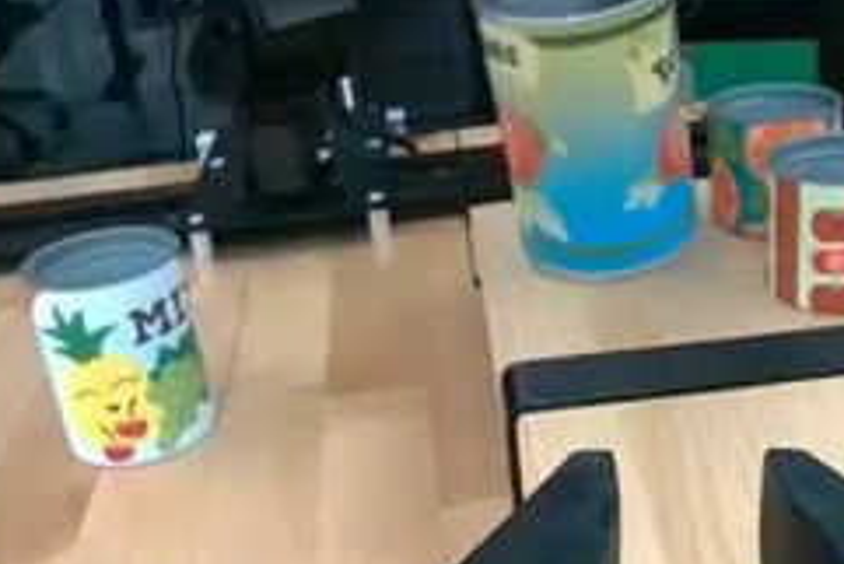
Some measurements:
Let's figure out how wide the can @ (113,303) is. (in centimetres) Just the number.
5.9
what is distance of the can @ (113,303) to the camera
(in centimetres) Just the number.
45.2
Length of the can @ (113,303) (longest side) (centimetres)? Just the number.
10.0
